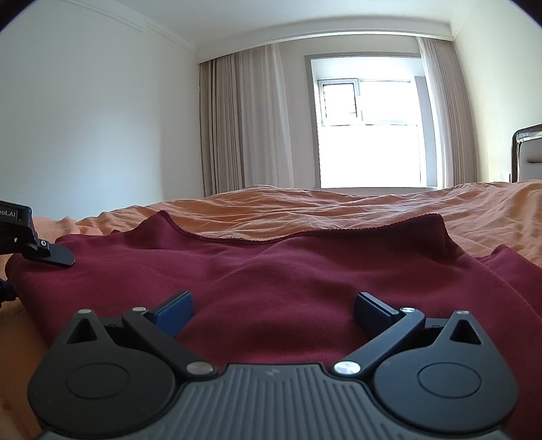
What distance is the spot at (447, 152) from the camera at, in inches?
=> roughly 83.9 in
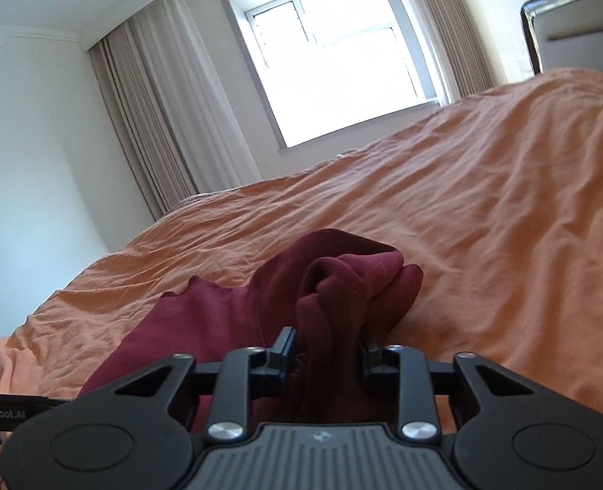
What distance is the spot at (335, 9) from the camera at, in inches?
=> roughly 107.4 in
